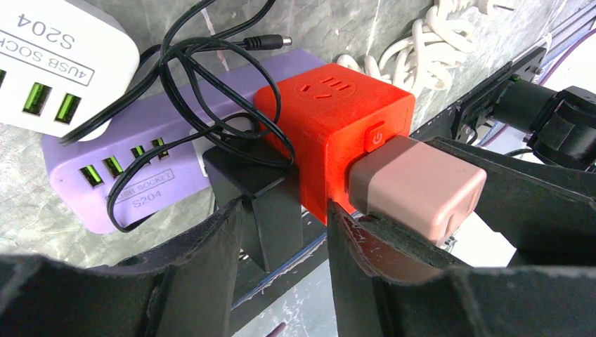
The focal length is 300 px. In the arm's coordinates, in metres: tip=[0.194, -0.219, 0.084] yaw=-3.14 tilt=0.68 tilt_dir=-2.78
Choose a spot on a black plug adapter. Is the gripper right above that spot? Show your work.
Black plug adapter: pixel (266, 185)
Going straight down, the gripper lands at: (284, 205)
Error right in the image ~ -0.008 m
Error up in the image ~ 0.016 m
Image right, in the arm's axes = (cos(yaw), sin(yaw)) = (cos(-3.14), sin(-3.14)) = (-1.000, -0.002)
Image up, in the arm's axes = (-sin(yaw), cos(yaw)) = (0.002, -1.000)
Move = error right * image right + error up * image up = -0.008 * (-1.000, -0.002) + 0.016 * (0.002, -1.000) = (0.008, -0.016) m
Goal = tip + move = (0.194, -0.219) + (0.008, -0.016) = (0.202, -0.235) m
Length of the move = sqrt(0.008**2 + (-0.016)**2) = 0.018 m
Lined up (within 0.02 m)? 0.018 < 0.02, so yes
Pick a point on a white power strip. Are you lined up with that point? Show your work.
White power strip: pixel (69, 52)
Going straight down, the gripper lands at: (284, 205)
Error right in the image ~ -0.059 m
Error up in the image ~ 0.073 m
Image right, in the arm's axes = (cos(yaw), sin(yaw)) = (cos(-3.14), sin(-3.14)) = (-1.000, -0.002)
Image up, in the arm's axes = (-sin(yaw), cos(yaw)) = (0.002, -1.000)
Move = error right * image right + error up * image up = -0.059 * (-1.000, -0.002) + 0.073 * (0.002, -1.000) = (0.059, -0.073) m
Goal = tip + move = (0.194, -0.219) + (0.059, -0.073) = (0.253, -0.292) m
Length of the move = sqrt(0.059**2 + (-0.073)**2) = 0.094 m
Lined up (within 0.02 m)? 0.094 >= 0.02, so no
